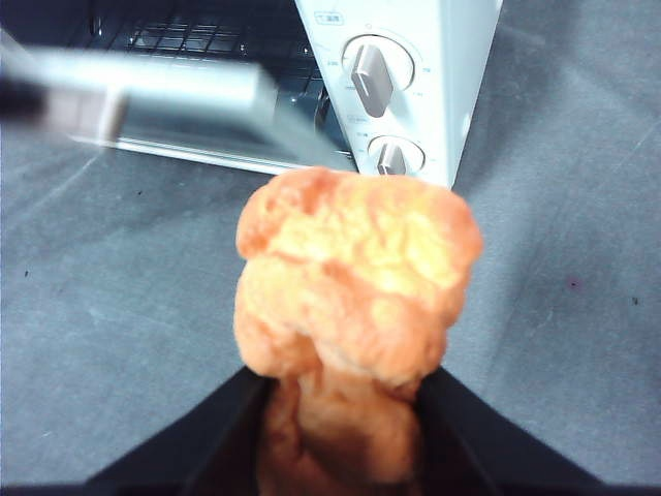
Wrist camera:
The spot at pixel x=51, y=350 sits 0.394 metres from the camera.
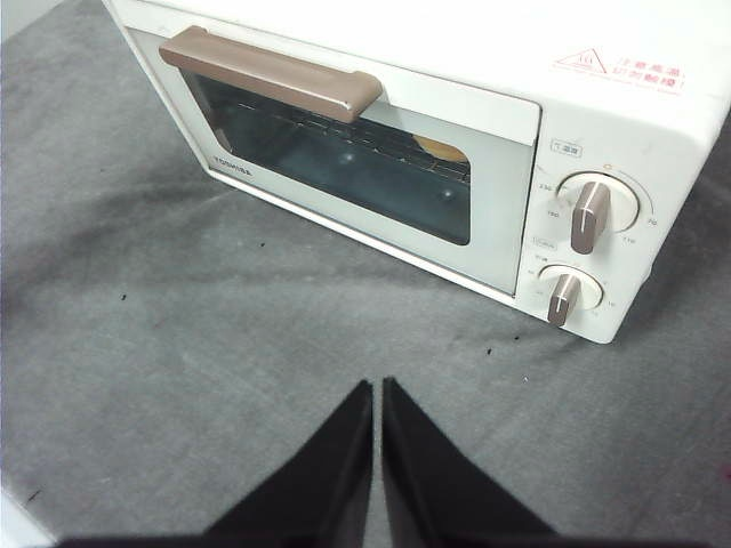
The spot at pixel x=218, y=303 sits 0.436 metres from the camera.
